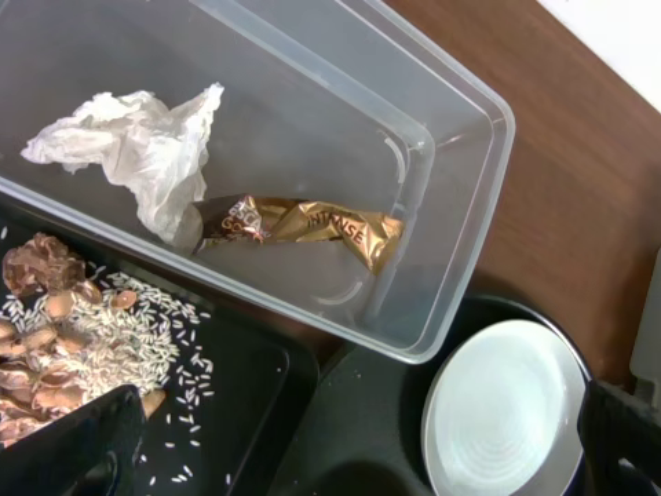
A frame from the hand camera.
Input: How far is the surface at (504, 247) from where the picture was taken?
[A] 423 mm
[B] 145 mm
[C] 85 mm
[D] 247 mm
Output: [A]
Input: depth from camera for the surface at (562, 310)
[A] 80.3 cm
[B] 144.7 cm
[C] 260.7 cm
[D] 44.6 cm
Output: [D]
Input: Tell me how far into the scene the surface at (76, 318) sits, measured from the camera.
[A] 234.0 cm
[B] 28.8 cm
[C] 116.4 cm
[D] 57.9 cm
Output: [B]
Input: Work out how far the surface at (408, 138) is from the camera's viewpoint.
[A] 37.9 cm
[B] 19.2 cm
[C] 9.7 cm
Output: [A]
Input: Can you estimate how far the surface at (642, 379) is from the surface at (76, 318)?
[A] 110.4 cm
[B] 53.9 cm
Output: [B]
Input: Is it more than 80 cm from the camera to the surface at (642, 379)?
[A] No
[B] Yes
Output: [A]
